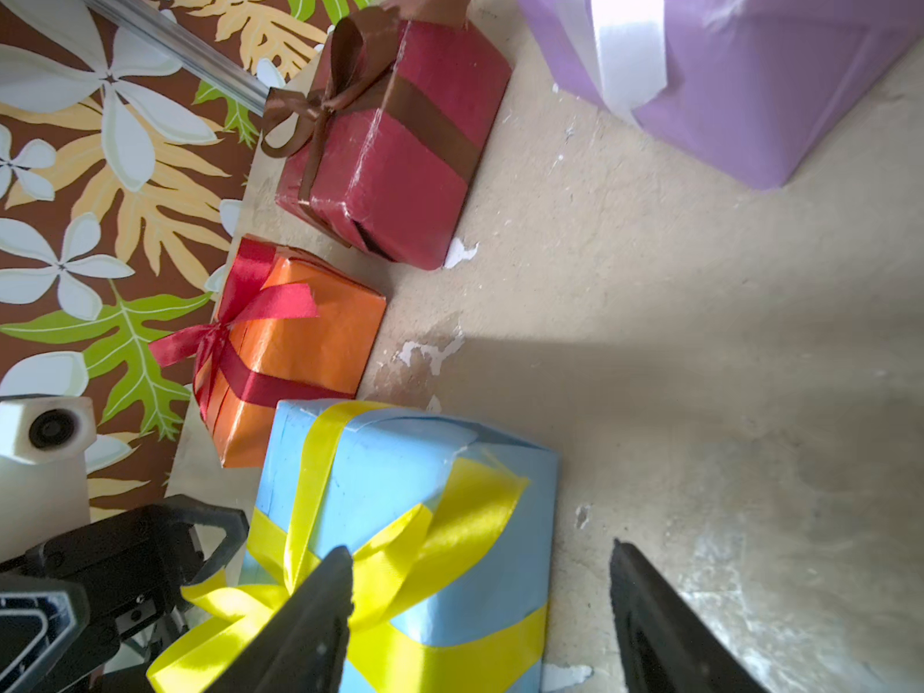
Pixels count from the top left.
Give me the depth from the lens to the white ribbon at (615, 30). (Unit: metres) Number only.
0.12
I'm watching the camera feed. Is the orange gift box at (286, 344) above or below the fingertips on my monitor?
Above.
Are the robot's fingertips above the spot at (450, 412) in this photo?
No.
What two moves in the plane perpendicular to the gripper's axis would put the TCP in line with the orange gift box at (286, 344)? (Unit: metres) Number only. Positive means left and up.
0.13, -0.03
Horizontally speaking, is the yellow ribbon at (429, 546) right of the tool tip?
No.
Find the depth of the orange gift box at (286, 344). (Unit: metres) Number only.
0.26
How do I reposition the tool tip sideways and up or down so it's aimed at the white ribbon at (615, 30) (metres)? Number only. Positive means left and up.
-0.04, 0.11
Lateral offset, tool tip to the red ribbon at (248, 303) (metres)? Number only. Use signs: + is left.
0.16
